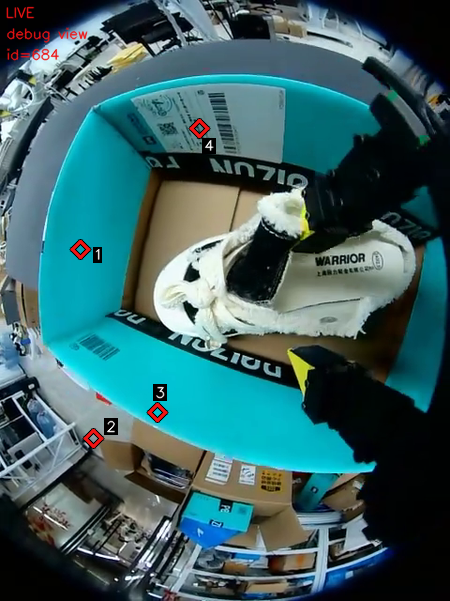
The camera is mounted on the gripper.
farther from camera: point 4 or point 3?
Point 4, I'd say.
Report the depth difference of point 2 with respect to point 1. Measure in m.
1.545 metres farther.
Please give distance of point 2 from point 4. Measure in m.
The distance is about 2.978 metres.
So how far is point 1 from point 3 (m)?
0.136 metres or so.
